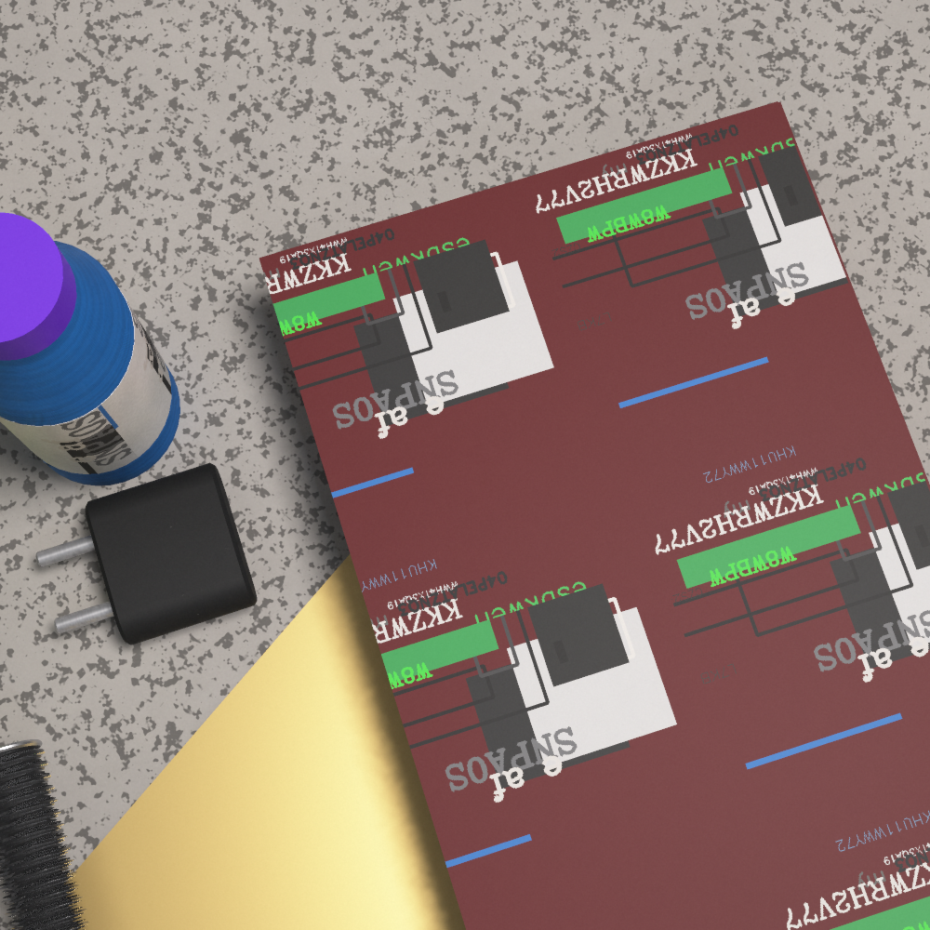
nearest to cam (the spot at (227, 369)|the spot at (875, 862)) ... spot at (875, 862)
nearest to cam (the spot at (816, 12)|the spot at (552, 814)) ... spot at (552, 814)
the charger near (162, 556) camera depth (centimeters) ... 45.9
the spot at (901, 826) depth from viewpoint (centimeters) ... 42.5
